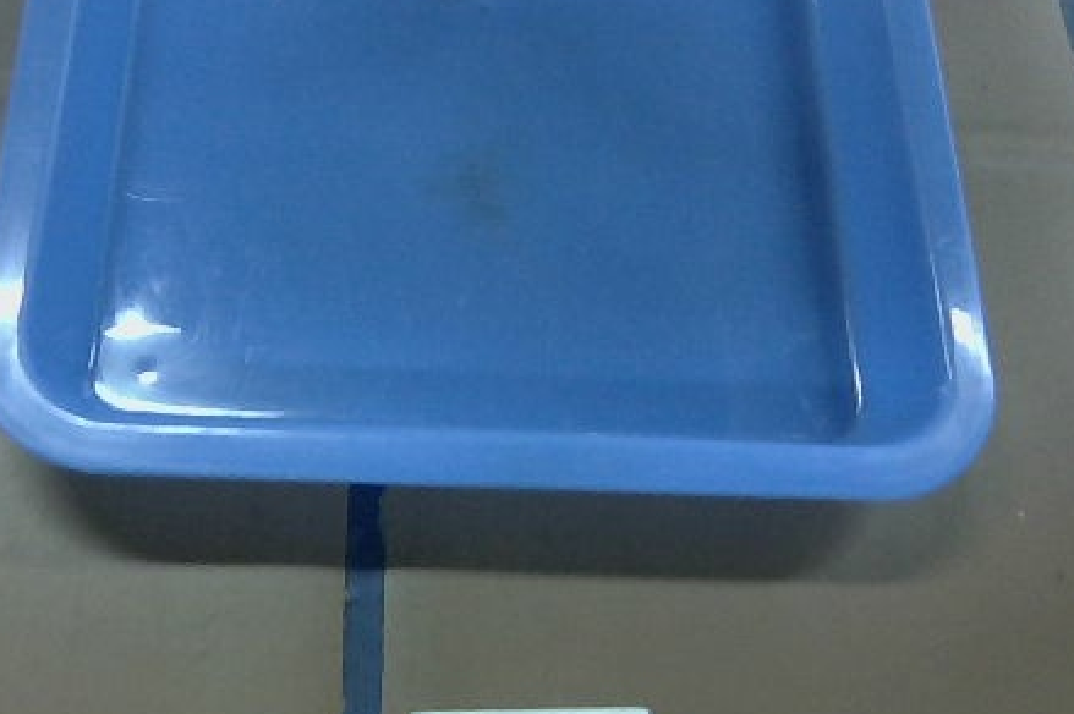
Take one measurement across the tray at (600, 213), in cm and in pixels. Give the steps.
Physical size ≈ 26.2 cm
Opposite edges: (1, 155), (952, 155)
Size in pixels = 952 - 1 = 951 px
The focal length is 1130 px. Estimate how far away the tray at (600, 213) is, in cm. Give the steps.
Distance = focal length × physical size / size in pixels = 1130 × 26.2 / 951 = 31.1 cm
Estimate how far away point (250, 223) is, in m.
0.33
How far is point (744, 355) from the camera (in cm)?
32.9
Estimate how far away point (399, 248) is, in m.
0.33
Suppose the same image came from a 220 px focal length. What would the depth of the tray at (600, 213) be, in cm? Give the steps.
Distance = focal length × physical size / size in pixels = 220 × 26.2 / 951 = 6.1 cm
